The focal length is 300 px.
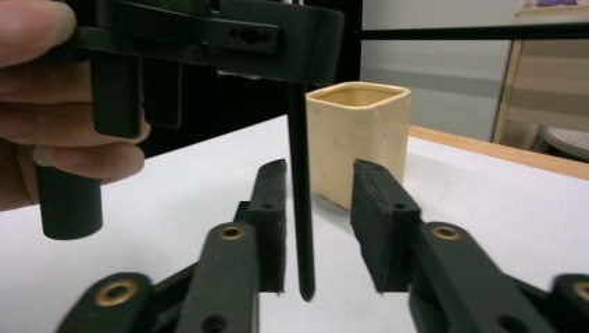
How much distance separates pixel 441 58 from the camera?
4.512 ft

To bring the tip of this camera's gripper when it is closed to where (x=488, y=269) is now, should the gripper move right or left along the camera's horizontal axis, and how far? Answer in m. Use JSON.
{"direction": "right", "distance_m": 0.028}

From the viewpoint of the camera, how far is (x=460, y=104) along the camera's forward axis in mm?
1390

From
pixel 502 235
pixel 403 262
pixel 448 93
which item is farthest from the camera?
pixel 448 93

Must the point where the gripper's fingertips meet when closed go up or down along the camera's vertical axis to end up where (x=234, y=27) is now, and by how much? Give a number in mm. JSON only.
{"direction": "up", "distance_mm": 50}

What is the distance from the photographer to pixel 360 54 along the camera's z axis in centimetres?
162.1

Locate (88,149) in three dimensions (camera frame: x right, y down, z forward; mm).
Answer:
(-99, -8, 144)

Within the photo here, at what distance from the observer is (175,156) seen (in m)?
0.47

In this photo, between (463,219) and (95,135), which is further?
(463,219)

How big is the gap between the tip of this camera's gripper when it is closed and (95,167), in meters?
0.11

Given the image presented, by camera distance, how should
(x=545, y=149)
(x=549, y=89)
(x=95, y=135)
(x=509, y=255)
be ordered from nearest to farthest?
1. (x=95, y=135)
2. (x=509, y=255)
3. (x=549, y=89)
4. (x=545, y=149)

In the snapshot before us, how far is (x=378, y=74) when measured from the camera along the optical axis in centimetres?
164.8

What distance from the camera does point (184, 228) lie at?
300 mm

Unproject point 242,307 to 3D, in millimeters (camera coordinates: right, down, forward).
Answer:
(-8, 23, 49)

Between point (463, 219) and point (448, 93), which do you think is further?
point (448, 93)

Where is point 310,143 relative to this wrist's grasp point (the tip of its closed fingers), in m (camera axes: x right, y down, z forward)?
(0.008, -0.029, 0.192)

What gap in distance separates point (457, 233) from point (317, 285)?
17.2 centimetres

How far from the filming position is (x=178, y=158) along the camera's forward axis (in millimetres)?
460

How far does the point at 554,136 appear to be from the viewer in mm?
1598

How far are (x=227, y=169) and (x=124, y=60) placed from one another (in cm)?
30.8

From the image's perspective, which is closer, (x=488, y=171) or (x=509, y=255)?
(x=509, y=255)

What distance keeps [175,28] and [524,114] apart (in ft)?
5.04

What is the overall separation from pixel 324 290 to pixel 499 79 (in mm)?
1382

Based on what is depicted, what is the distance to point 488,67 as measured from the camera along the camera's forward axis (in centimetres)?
124.8

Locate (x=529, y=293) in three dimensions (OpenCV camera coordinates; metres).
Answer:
(0.047, 0.025, 0.060)

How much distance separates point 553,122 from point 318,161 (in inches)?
52.87
